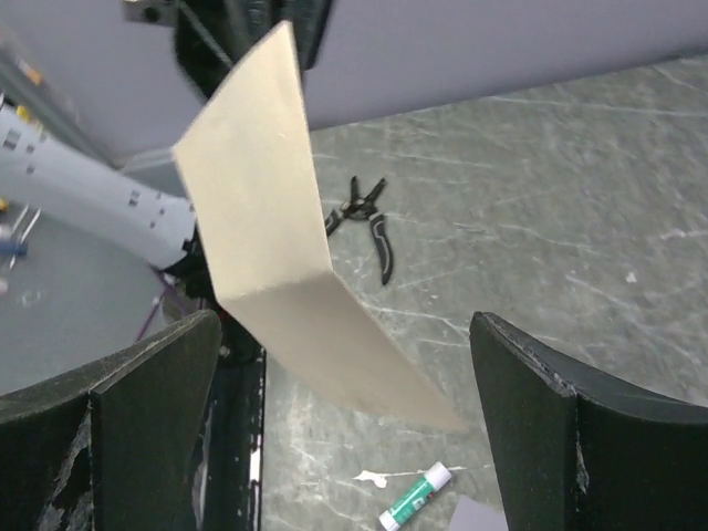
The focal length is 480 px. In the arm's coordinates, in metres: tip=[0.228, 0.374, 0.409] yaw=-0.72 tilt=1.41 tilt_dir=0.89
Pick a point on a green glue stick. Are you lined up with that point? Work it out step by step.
Green glue stick: at (437, 476)
Where the gripper would land, going straight down: (350, 333)
Gap right in the image ~ 0.004 m
Gap up in the image ~ 0.000 m
Image right, in the arm's axes = (cos(yaw), sin(yaw)) = (cos(-0.72), sin(-0.72)) = (0.752, -0.659)
Image up, in the arm's axes = (-sin(yaw), cos(yaw)) = (0.659, 0.752)
Move = gap right * image right + gap up * image up = 0.004 * (0.752, -0.659) + 0.000 * (0.659, 0.752) = (0.003, -0.003) m
New position = tip + move = (0.228, 0.374) + (0.003, -0.003) = (0.231, 0.371) m
Distance to move = sqrt(0.003**2 + (-0.003)**2) = 0.004 m
Lined up (within 0.02 m)? 0.004 < 0.02, so yes
